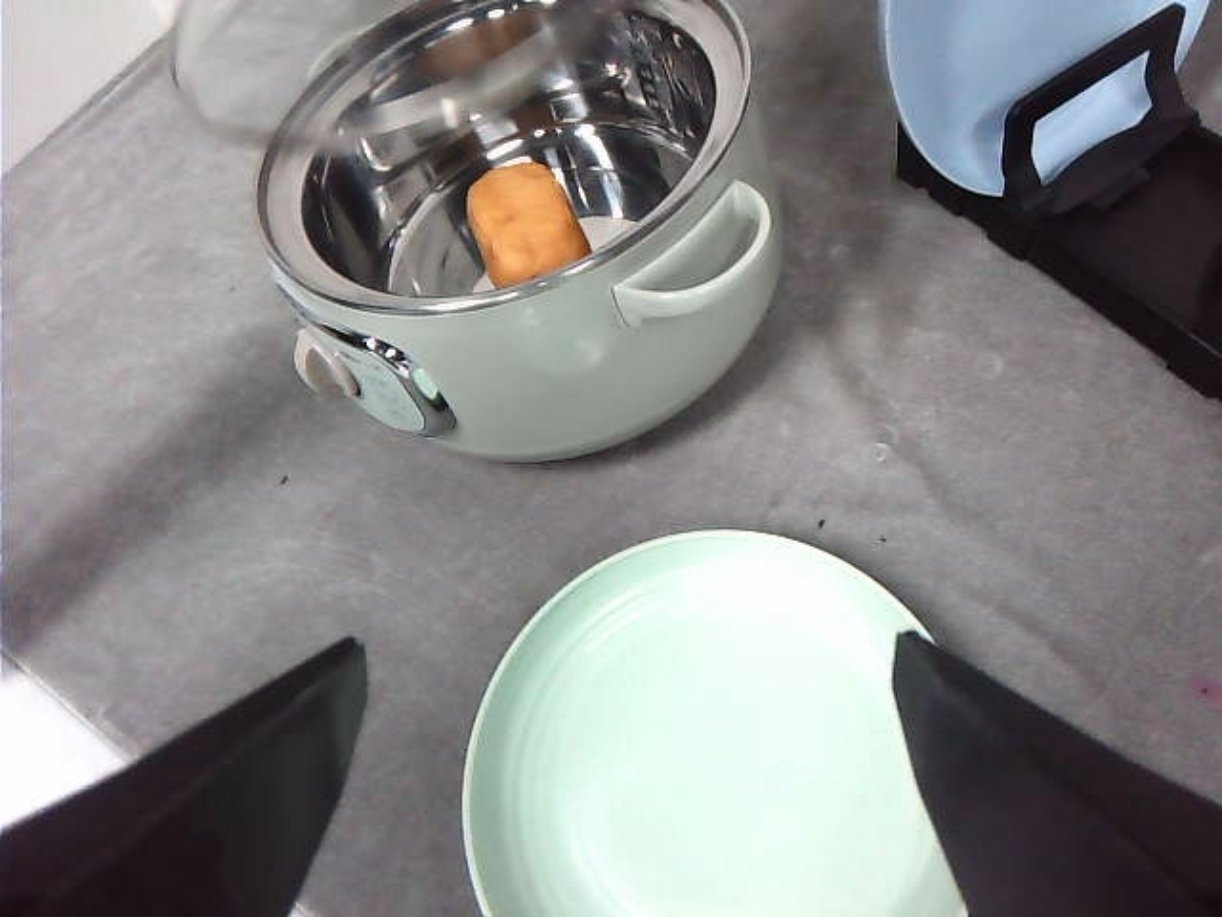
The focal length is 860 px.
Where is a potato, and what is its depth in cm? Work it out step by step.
Location: (529, 218)
Opposite edges: (477, 240), (567, 200)
Size in the image = sqrt((567 - 477)**2 + (240 - 200)**2) = 98 px
Actual size ~ 4.8 cm
Depth = focal length * actual size / size in the image = 860 * 4.8 / 98 = 42.1 cm
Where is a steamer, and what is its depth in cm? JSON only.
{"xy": [631, 344], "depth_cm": 36.6}
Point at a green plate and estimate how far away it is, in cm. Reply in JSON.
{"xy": [707, 734], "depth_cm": 35.7}
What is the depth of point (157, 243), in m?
0.638
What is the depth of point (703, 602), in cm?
38.3
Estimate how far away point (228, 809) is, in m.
0.088
